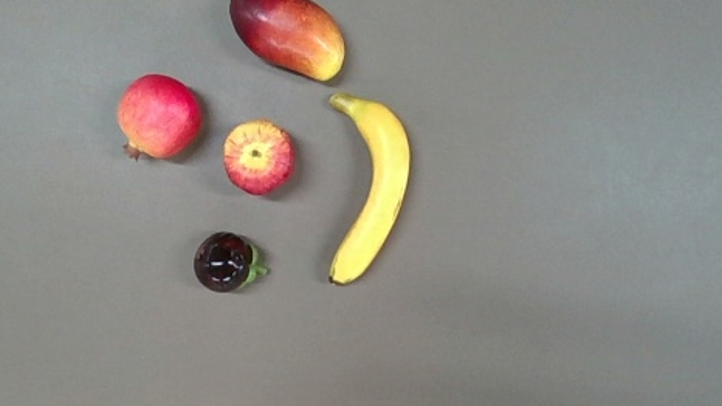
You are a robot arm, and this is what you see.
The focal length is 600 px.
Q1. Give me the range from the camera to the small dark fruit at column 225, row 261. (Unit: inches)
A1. I'd estimate 23.7 inches.

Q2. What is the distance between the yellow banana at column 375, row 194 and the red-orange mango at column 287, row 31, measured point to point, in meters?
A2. 0.174 meters or so.

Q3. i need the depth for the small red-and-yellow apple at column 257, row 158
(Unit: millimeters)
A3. Its depth is about 568 millimeters.

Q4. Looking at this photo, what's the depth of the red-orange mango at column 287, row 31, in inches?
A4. I'd say 21.9 inches.

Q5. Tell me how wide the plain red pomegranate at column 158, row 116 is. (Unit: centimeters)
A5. About 8.1 centimeters, judging by the image.

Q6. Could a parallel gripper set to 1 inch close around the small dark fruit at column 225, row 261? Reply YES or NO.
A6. NO

